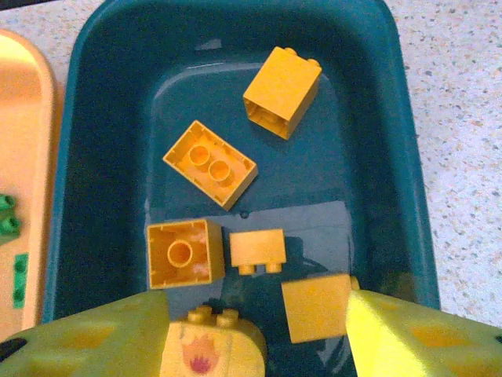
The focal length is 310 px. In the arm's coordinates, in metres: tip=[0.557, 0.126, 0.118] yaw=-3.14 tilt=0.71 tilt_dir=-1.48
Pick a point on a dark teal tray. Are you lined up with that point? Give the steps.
Dark teal tray: at (235, 23)
Where the gripper would land if lowered straight down: (268, 287)
Error right in the image ~ -0.015 m
Error up in the image ~ 0.152 m
Image right, in the arm's axes = (cos(yaw), sin(yaw)) = (cos(-3.14), sin(-3.14)) = (-1.000, -0.002)
Image up, in the arm's axes = (-sin(yaw), cos(yaw)) = (0.002, -1.000)
Move = error right * image right + error up * image up = -0.015 * (-1.000, -0.002) + 0.152 * (0.002, -1.000) = (0.015, -0.152) m
New position = tip + move = (0.557, 0.126) + (0.015, -0.152) = (0.572, -0.026) m
Length of the move = sqrt(0.015**2 + (-0.152)**2) = 0.153 m
Lined up (within 0.02 m)? 0.153 >= 0.02, so no
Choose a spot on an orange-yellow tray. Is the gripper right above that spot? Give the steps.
Orange-yellow tray: at (23, 157)
Where the gripper would land if lowered straight down: (268, 287)
Error right in the image ~ -0.173 m
Error up in the image ~ 0.088 m
Image right, in the arm's axes = (cos(yaw), sin(yaw)) = (cos(-3.14), sin(-3.14)) = (-1.000, -0.002)
Image up, in the arm's axes = (-sin(yaw), cos(yaw)) = (0.002, -1.000)
Move = error right * image right + error up * image up = -0.173 * (-1.000, -0.002) + 0.088 * (0.002, -1.000) = (0.173, -0.088) m
New position = tip + move = (0.557, 0.126) + (0.173, -0.088) = (0.730, 0.038) m
Length of the move = sqrt(0.173**2 + (-0.088)**2) = 0.194 m
Lined up (within 0.02 m)? 0.194 >= 0.02, so no
